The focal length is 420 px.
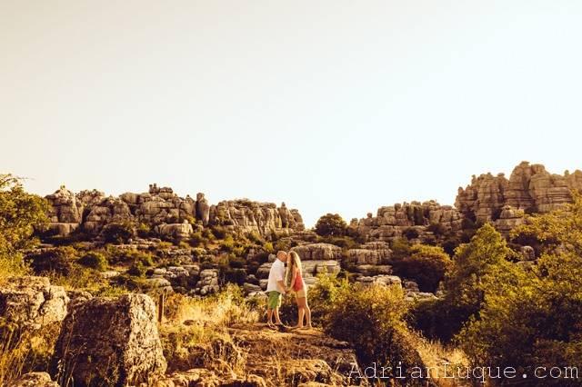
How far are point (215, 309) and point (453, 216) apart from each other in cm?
7144

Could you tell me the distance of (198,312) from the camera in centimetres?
1071

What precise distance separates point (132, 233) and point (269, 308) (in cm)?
6016

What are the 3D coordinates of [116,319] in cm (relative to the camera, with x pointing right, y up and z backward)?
(-217, -157, -525)

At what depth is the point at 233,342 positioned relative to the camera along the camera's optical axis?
25.8ft

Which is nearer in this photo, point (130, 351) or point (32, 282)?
point (130, 351)

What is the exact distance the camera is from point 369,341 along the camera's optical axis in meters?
9.75

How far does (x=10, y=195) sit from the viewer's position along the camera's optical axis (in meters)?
14.9

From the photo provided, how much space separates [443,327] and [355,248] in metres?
39.3

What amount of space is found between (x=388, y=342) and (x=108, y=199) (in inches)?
2948

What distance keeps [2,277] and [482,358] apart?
36.0 feet

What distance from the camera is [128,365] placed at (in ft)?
16.6

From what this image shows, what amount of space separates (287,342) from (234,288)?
6.70 metres

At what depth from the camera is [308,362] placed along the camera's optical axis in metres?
6.87

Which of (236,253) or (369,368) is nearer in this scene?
(369,368)

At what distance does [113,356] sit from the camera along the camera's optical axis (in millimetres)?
4980

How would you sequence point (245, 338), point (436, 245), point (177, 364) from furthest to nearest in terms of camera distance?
point (436, 245)
point (245, 338)
point (177, 364)

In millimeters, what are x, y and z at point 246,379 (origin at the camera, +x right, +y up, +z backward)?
(-594, -2504, -5668)

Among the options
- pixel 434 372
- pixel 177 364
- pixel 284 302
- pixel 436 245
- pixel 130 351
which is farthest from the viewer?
pixel 436 245

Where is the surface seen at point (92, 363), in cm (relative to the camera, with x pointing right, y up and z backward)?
(-237, -203, -501)

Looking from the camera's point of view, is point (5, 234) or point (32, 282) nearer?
point (32, 282)

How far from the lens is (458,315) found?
74.7ft

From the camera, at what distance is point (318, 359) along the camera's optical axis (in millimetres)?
7496
